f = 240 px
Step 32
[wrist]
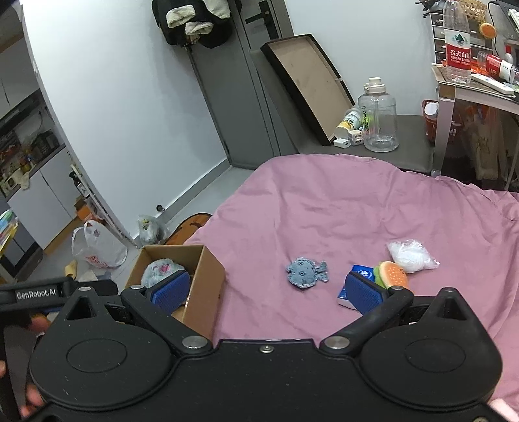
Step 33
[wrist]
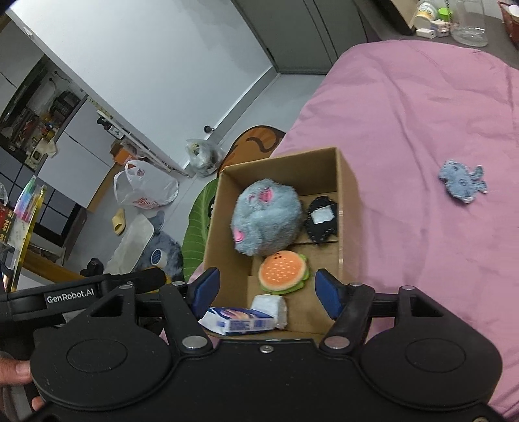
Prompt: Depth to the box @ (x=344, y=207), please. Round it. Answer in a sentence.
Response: Its depth is about 0.21 m.

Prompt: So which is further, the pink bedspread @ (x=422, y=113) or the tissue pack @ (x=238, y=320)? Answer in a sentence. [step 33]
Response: The pink bedspread is further away.

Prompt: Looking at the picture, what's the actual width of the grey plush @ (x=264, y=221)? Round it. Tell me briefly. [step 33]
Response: Approximately 0.08 m.

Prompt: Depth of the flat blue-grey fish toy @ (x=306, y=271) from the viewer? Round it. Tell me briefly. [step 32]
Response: 0.39 m from the camera.

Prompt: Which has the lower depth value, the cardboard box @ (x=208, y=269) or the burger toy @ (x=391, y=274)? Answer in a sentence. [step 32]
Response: The burger toy is nearer.

